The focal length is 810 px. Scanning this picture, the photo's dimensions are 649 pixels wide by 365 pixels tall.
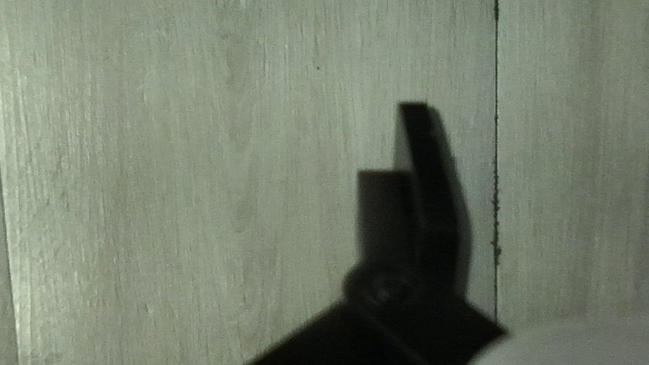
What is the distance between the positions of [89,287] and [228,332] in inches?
3.56

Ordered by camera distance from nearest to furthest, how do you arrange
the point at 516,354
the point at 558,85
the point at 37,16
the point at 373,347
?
1. the point at 516,354
2. the point at 373,347
3. the point at 37,16
4. the point at 558,85

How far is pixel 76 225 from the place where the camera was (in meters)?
0.493

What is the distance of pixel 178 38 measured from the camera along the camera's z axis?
48.0 cm

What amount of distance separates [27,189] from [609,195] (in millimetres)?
376

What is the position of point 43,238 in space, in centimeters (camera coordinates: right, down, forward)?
(-16.7, 3.2, 49.2)

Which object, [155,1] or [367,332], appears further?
[155,1]

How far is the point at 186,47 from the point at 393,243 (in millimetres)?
382

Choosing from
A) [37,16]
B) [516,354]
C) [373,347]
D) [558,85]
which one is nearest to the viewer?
[516,354]

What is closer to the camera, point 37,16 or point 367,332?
point 367,332

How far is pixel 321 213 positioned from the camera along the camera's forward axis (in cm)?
52.1

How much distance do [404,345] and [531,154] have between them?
458mm

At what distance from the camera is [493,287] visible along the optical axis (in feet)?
1.823

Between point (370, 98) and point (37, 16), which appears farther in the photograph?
point (370, 98)

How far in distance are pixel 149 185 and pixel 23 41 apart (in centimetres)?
11.0

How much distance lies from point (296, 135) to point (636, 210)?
244mm

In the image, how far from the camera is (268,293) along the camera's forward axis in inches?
20.71

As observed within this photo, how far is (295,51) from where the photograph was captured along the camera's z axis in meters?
0.495

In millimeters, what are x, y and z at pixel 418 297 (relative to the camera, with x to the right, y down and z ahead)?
(12, 15, 106)

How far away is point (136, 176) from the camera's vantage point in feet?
1.620

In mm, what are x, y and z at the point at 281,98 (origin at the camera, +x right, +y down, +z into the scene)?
(-26, -52, 499)

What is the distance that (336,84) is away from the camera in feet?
1.653

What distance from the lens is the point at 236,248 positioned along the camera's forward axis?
1.691ft
